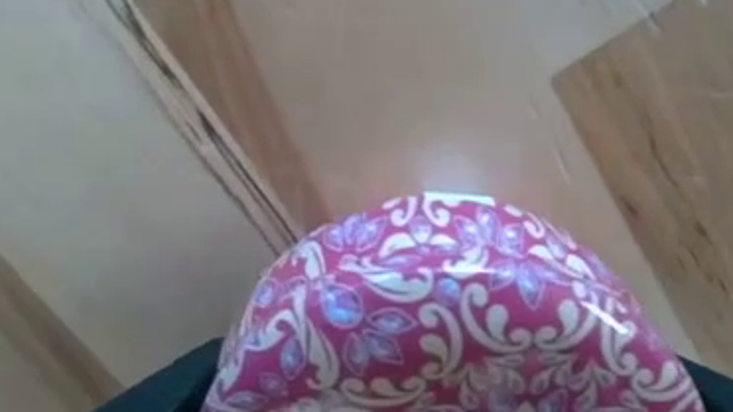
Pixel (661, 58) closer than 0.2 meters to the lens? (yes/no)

yes

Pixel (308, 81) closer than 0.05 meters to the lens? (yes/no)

no

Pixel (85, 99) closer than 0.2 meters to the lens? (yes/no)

yes

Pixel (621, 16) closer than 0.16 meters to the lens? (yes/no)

yes

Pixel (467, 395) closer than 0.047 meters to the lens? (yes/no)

no

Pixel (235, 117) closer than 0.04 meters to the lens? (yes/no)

no

